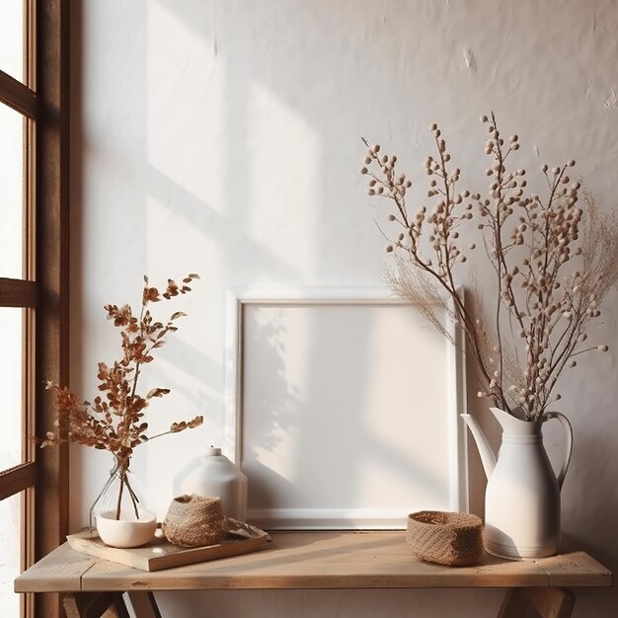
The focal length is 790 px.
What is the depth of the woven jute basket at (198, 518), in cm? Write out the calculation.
Edges: (161, 524), (227, 524)
Real size ≈ 15.9 cm
Apparent size = 227 - 161 = 66 px
Depth = focal length · real size / apparent size = 790 · 15.9 / 66 = 190.3 cm
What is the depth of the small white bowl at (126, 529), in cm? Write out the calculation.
Edges: (95, 527), (156, 529)
Real size ≈ 14.7 cm
Apparent size = √((156 - 95)² + (529 - 527)²) = 61 px
Depth = focal length · real size / apparent size = 790 · 14.7 / 61 = 190.4 cm
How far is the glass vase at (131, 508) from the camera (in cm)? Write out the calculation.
Edges: (126, 470), (126, 548)
Real size ≈ 19.3 cm
Apparent size = 548 - 470 = 78 px
Depth = focal length · real size / apparent size = 790 · 19.3 / 78 = 195.5 cm
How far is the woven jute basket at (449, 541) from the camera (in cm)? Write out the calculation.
Edges: (406, 538), (482, 538)
Real size ≈ 17.9 cm
Apparent size = 482 - 406 = 76 px
Depth = focal length · real size / apparent size = 790 · 17.9 / 76 = 186.1 cm
